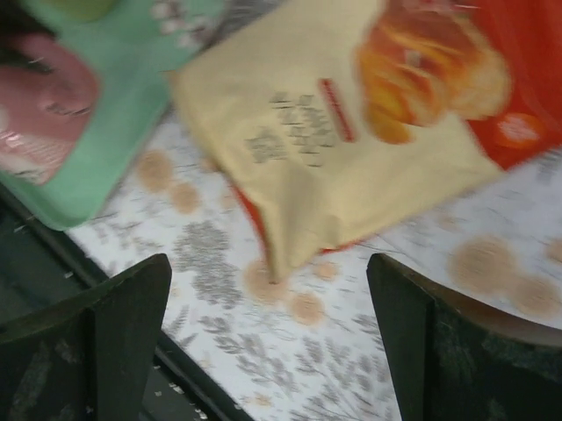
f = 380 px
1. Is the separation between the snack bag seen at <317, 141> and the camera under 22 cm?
no
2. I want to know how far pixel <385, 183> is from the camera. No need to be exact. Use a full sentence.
Relative to the camera, pixel <385, 183> sits at a depth of 28 cm.
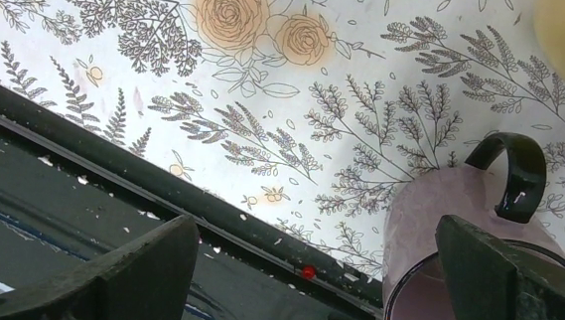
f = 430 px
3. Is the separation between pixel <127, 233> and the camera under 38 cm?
yes
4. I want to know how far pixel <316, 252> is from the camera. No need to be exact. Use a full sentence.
Relative to the camera, pixel <316, 252> sits at a depth of 30 cm.
